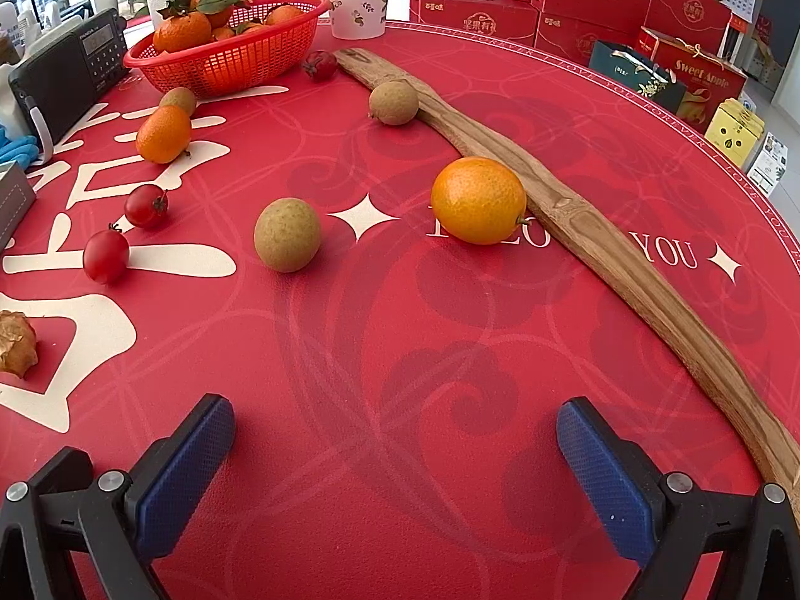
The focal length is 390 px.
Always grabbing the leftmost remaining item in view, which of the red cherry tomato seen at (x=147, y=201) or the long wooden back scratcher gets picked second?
The long wooden back scratcher.
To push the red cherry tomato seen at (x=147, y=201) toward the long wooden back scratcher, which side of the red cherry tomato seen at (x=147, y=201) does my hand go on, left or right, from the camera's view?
Left.
